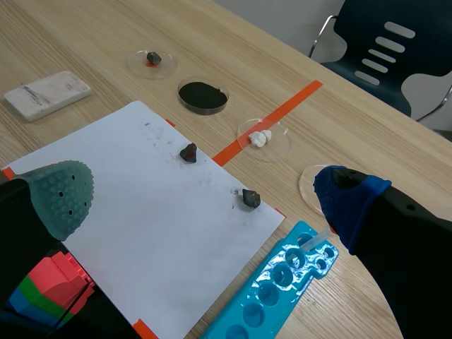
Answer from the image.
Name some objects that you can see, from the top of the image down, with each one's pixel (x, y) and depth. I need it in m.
1. dark blue chair: [388, 42]; 1.007 m
2. dark rock: [152, 57]; 0.501 m
3. clear petri dish: [137, 63]; 0.508 m
4. clear petri dish: [201, 95]; 0.482 m
5. white rock: [257, 139]; 0.431 m
6. clear petri dish: [280, 146]; 0.447 m
7. dark rock: [188, 153]; 0.388 m
8. clear petri dish: [306, 181]; 0.412 m
9. dark rock: [251, 198]; 0.361 m
10. white paper sheet: [162, 236]; 0.328 m
11. red plastic block: [59, 277]; 0.244 m

